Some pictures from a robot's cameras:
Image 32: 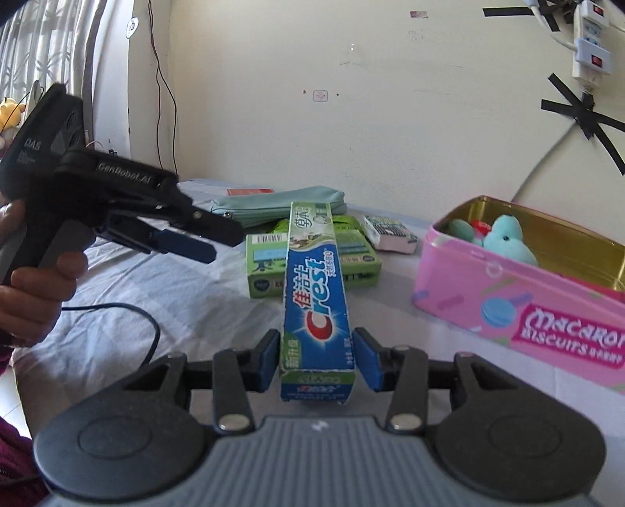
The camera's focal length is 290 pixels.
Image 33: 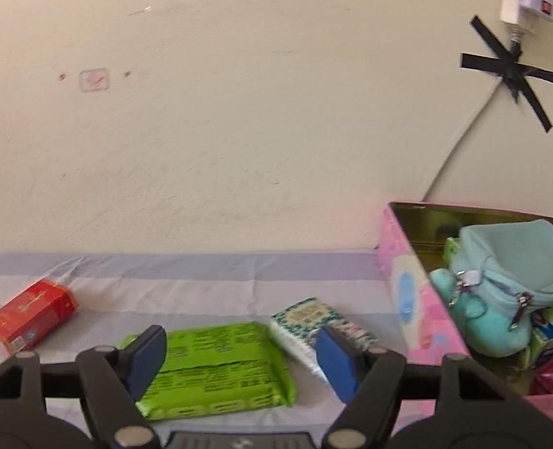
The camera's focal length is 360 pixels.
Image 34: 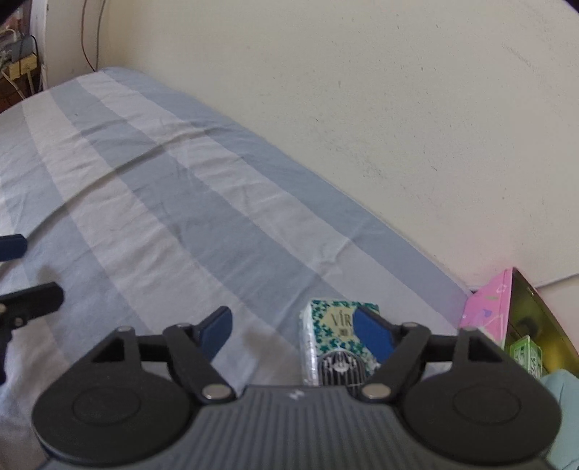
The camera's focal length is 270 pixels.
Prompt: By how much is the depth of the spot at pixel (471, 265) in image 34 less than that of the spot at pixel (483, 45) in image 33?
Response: 88 mm.

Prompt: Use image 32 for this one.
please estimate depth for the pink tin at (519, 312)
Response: 182 mm.

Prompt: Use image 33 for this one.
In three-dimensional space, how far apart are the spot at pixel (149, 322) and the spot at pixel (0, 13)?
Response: 394 mm.

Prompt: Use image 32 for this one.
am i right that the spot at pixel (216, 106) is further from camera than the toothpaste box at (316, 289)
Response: Yes.

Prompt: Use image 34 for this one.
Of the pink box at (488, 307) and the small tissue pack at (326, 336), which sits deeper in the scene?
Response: The pink box.

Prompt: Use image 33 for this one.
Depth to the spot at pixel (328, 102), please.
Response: 374 mm.

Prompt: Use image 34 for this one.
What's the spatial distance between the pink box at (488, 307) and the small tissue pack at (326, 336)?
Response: 167 mm.

